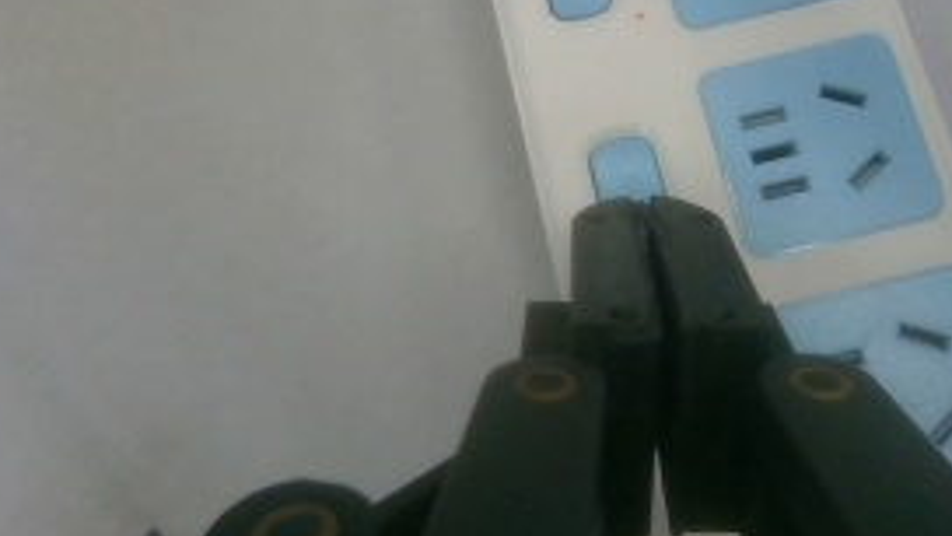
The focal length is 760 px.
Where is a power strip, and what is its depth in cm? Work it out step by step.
Location: (719, 78)
Edges: (547, 223), (930, 88)
Apparent size = sqrt((930 - 547)**2 + (223 - 88)**2) = 406 px
Real size ~ 6.8 cm
Distance = focal length * real size / apparent size = 760 * 6.8 / 406 = 12.7 cm
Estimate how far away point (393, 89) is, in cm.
16.4
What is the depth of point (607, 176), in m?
0.127
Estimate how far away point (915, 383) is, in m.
0.118
